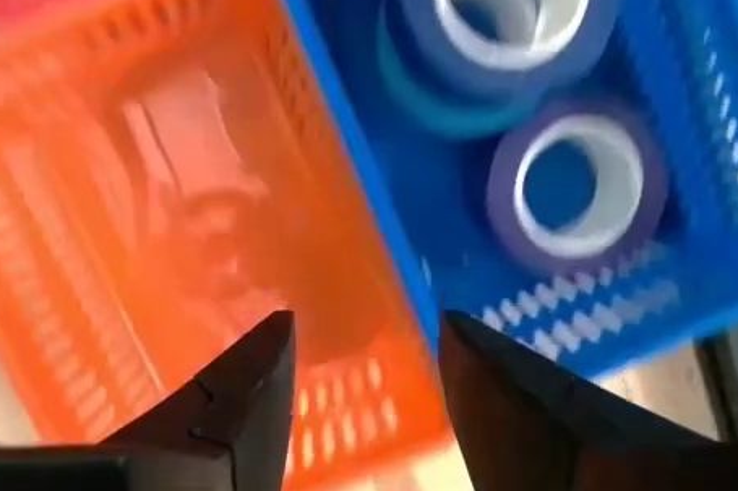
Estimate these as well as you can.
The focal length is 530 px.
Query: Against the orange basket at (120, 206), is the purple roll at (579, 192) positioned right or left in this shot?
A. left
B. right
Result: B
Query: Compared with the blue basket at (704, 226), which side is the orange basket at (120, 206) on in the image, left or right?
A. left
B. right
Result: A
